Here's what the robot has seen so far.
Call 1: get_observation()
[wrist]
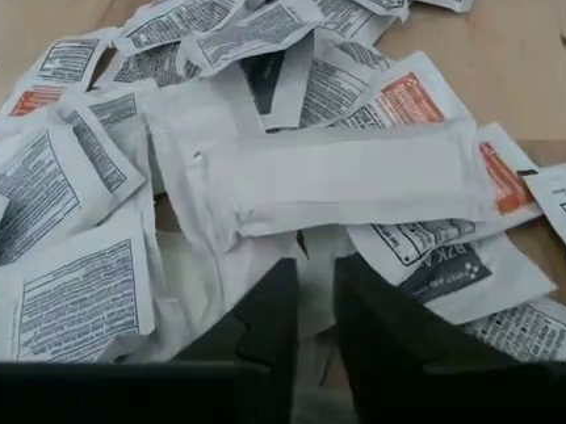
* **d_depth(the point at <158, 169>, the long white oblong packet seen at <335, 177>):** 0.027 meters.
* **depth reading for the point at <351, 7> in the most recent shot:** 0.171 meters.
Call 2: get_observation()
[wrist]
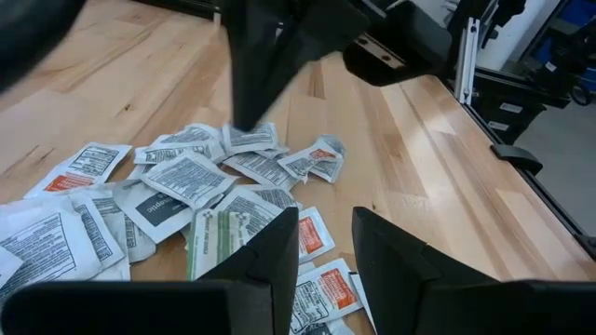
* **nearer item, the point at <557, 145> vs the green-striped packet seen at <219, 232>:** The green-striped packet seen at <219, 232>.
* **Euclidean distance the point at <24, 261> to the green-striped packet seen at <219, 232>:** 0.092 meters.
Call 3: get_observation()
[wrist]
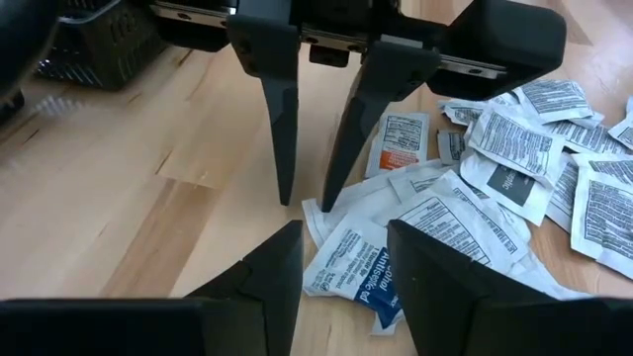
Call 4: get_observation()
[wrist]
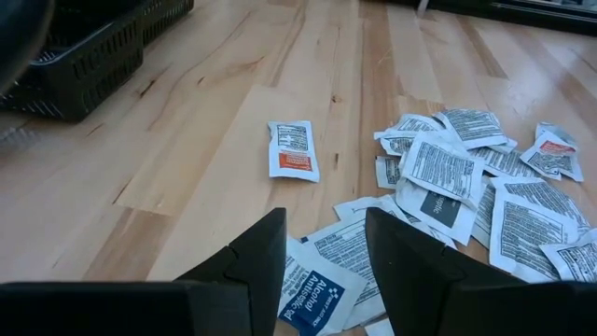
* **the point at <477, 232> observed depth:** 0.175 meters.
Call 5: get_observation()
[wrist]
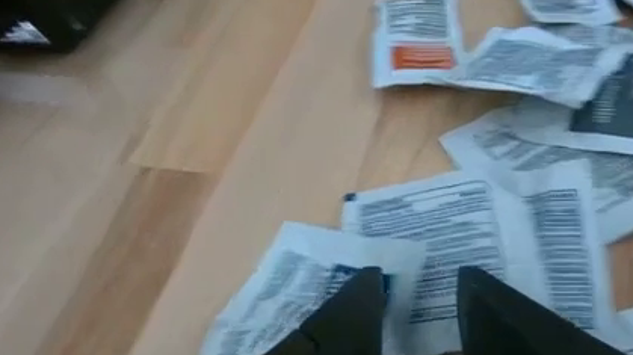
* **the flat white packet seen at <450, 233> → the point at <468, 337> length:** 0.037 meters.
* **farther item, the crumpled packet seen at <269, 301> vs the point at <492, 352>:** The crumpled packet seen at <269, 301>.
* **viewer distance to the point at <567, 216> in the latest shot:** 0.117 meters.
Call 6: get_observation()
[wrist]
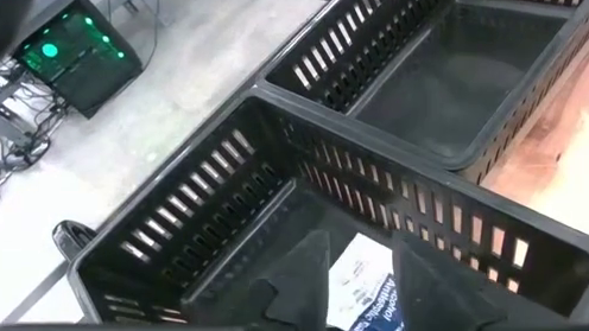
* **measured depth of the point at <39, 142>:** 2.183 meters.
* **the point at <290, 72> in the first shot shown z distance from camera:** 0.147 meters.
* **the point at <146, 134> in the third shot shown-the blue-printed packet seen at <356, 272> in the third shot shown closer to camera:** The blue-printed packet seen at <356, 272> in the third shot shown.
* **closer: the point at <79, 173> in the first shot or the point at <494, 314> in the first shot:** The point at <494, 314> in the first shot.
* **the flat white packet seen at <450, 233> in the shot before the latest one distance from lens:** 0.122 meters.
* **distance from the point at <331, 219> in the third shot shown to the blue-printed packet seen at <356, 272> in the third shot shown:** 0.031 meters.
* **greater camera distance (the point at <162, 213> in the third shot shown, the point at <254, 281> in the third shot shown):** The point at <162, 213> in the third shot shown.
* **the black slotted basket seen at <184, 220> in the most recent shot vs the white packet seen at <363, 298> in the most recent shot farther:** The black slotted basket.
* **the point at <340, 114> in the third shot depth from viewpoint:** 0.211 meters.
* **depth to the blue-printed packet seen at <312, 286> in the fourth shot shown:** 0.141 meters.
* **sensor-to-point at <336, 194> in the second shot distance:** 0.245 meters.
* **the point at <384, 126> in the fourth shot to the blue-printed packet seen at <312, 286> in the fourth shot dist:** 0.152 meters.
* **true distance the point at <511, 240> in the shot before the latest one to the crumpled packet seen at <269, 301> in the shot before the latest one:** 0.063 meters.
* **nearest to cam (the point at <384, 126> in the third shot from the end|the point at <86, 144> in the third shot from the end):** The point at <86, 144> in the third shot from the end.
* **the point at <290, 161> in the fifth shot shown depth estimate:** 0.157 meters.
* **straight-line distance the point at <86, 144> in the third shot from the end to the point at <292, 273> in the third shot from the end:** 0.161 meters.
